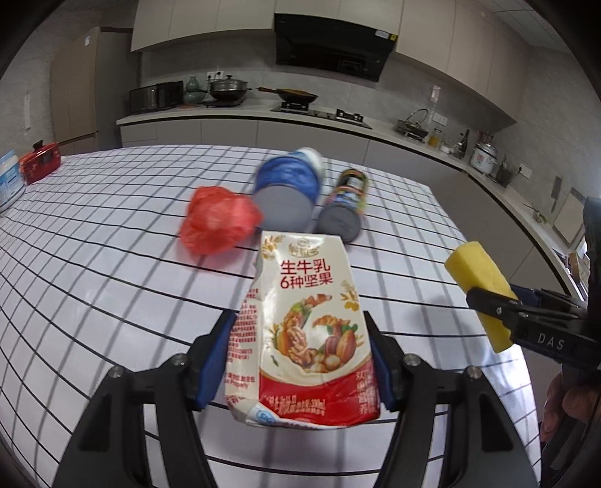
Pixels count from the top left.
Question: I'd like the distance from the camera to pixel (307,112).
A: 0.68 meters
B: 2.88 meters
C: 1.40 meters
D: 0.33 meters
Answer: C

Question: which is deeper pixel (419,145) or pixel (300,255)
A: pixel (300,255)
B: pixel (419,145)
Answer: B

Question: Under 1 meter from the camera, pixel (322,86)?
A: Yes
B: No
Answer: B

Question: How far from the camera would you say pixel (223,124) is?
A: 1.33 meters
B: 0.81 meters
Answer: A

